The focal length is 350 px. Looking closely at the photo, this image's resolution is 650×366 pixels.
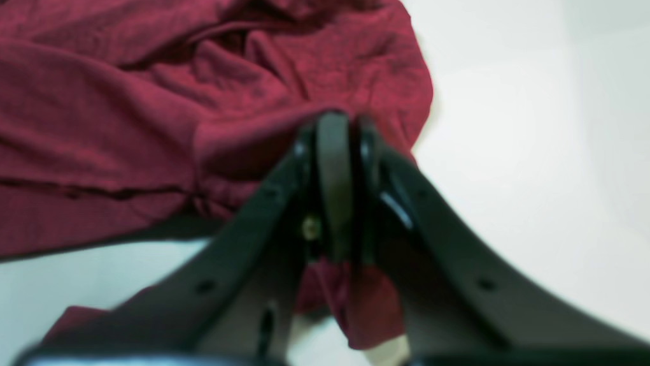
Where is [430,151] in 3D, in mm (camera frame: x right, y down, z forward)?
(68, -20, 220)

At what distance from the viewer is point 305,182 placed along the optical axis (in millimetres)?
97

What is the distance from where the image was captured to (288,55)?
0.231 meters

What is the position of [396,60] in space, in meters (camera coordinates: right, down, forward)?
(0.047, -0.080, 0.222)

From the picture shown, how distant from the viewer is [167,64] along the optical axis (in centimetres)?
23.9

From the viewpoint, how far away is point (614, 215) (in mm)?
197

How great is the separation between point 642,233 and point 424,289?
206 millimetres

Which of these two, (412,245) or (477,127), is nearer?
(412,245)

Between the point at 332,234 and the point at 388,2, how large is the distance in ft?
0.634

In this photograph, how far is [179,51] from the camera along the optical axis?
23.8 centimetres

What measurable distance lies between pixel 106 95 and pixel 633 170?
1.086 ft

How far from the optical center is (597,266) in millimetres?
189

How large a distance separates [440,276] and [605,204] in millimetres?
204

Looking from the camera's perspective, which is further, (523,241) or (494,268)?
(523,241)

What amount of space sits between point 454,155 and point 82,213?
0.734ft

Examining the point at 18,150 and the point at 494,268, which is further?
the point at 18,150

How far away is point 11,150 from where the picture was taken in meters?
0.222

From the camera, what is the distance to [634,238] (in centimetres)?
19.2

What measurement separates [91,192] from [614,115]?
33.5cm

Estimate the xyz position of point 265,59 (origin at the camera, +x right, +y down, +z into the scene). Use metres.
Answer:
(-0.038, -0.080, 0.226)

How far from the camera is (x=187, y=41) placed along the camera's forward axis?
235 mm
